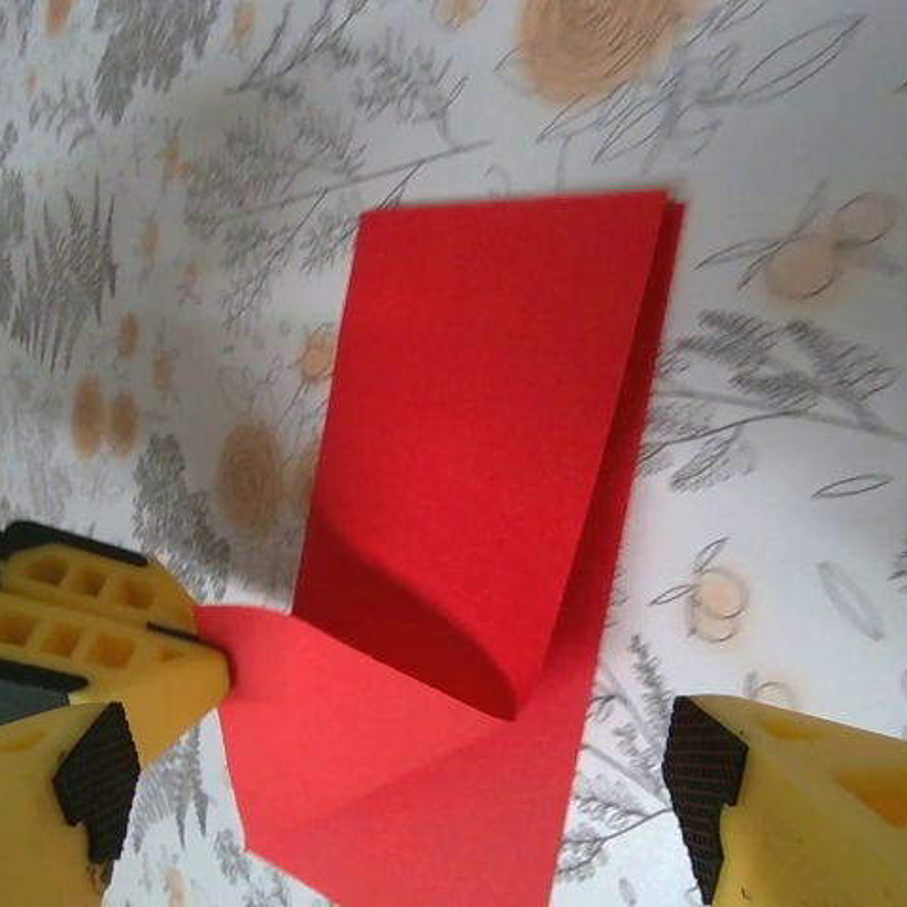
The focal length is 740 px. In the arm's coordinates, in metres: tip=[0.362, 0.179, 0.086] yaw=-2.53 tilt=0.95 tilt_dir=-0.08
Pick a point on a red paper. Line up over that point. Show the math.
Red paper: pixel (401, 717)
Where the gripper would land: (673, 658)
Gap right in the picture ≈ -0.070 m
Gap up in the picture ≈ -0.021 m
Picture right, in the arm's axes = (cos(yaw), sin(yaw)) = (cos(-2.53), sin(-2.53)) = (-0.819, -0.574)
Picture up, in the arm's axes = (-sin(yaw), cos(yaw)) = (0.574, -0.819)
Move = gap right * picture right + gap up * picture up = -0.070 * (-0.819, -0.574) + (-0.021) * (0.574, -0.819) = (0.045, 0.057) m
New position = tip + move = (0.362, 0.179) + (0.045, 0.057) = (0.407, 0.236) m
Length of the move = sqrt(0.045^2 + 0.057^2) = 0.073 m
Lined up before the move (within 0.02 m)? 0.073 >= 0.02, so no
